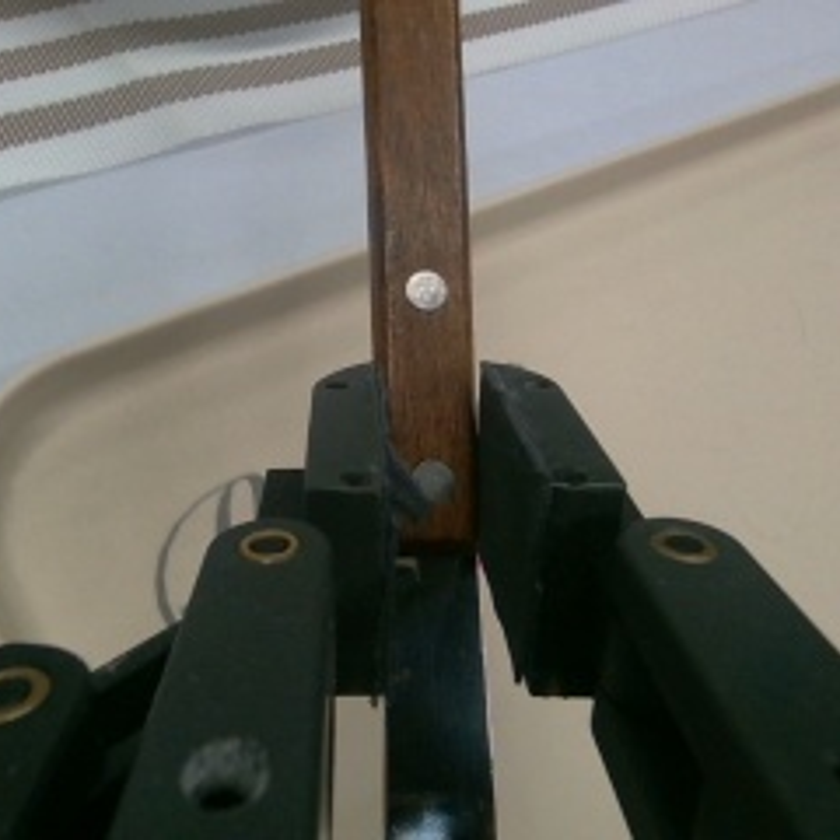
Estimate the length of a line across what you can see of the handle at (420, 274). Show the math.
Real size ≈ 1.3 cm
Edge pixels: (373, 276), (471, 272)
Size in pixels = √((471 − 373)² + (276 − 272)²) = 98 px
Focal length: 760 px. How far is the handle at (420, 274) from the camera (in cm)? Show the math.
Distance = focal length × real size ÷ size in pixels = 760 × 1.3 ÷ 98 = 10.1 cm
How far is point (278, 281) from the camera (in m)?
0.173
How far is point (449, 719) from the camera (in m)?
0.088
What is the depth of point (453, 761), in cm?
8.7
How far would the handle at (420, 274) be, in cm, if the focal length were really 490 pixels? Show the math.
Distance = focal length × real size ÷ size in pixels = 490 × 1.3 ÷ 98 = 6.5 cm
